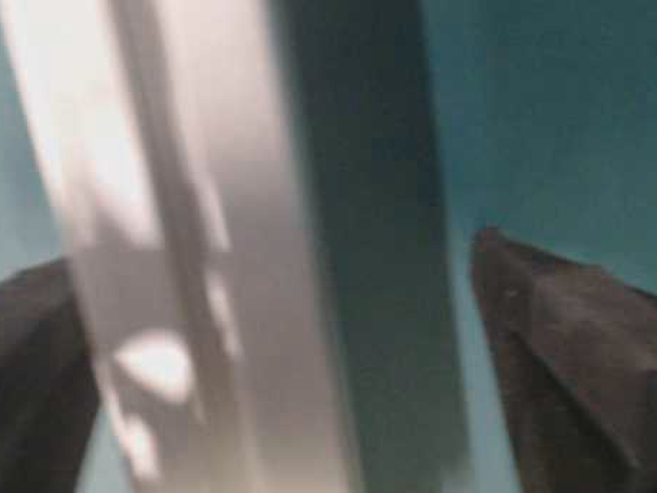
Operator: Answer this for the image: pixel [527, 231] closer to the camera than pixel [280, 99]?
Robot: No.
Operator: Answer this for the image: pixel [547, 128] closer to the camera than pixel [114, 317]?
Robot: No.
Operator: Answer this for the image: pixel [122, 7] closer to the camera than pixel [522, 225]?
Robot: Yes.
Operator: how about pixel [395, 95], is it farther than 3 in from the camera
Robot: Yes.
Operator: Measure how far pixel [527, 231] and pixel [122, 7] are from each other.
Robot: About 4 in.
